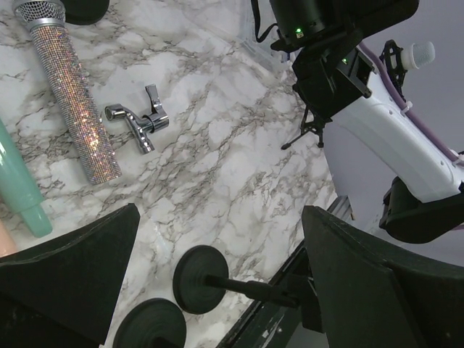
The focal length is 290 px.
How far does the hand have to reach forward to get level with the green microphone at 19,192 (meters)? Digits only.
0.093
From the camera, how far is the glitter microphone at 42,16 (meters)? Digits only.
0.309
The glitter microphone at 42,16 left of the gripper? (Y/N)
Y
